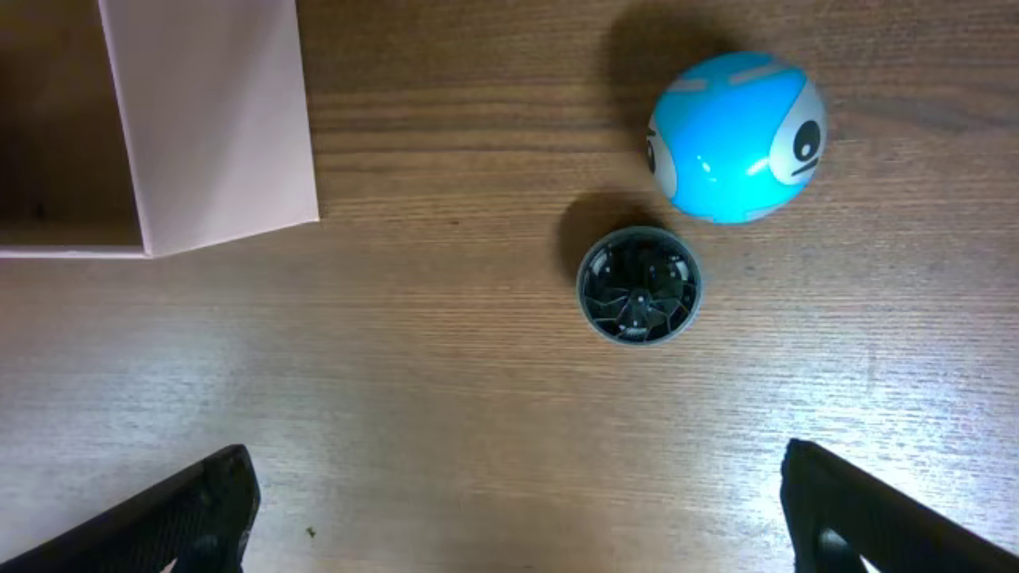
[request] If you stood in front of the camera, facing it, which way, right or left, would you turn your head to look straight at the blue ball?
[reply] left
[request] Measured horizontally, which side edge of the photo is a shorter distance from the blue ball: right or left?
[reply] right
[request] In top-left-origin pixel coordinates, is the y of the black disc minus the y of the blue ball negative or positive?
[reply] positive
